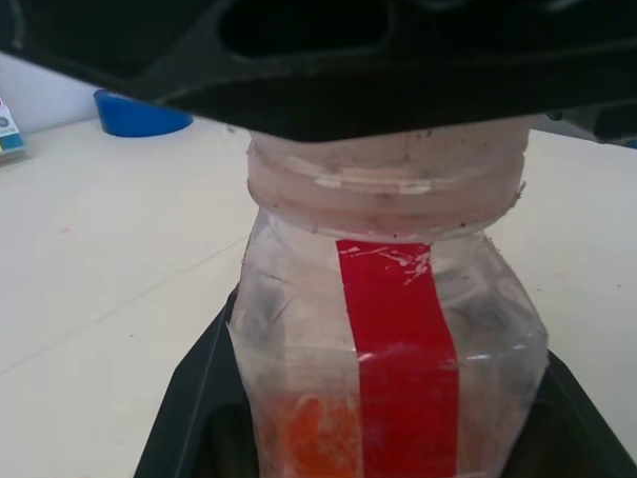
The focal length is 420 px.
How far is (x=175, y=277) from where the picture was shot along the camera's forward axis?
0.945ft

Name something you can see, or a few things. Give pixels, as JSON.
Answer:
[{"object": "bottle", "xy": [385, 336]}]

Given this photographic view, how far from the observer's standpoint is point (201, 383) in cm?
6.1

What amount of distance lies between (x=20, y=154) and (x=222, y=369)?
1.765 feet

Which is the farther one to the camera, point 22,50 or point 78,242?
point 78,242

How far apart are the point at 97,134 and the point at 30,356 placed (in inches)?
15.61

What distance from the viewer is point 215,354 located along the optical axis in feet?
0.216

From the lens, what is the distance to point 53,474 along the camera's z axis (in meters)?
0.176

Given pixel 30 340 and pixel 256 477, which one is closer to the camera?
pixel 256 477

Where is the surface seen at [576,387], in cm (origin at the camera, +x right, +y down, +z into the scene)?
(3.9, 2.3, 6.3)

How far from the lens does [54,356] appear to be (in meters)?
0.227

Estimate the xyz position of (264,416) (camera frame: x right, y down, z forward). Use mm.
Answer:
(-8, 26, 60)

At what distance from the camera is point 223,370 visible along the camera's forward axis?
0.207 feet

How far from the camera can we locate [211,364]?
6.4 cm

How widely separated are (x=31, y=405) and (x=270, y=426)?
20.3 cm

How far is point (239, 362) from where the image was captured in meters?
0.063

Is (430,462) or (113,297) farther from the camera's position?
(113,297)
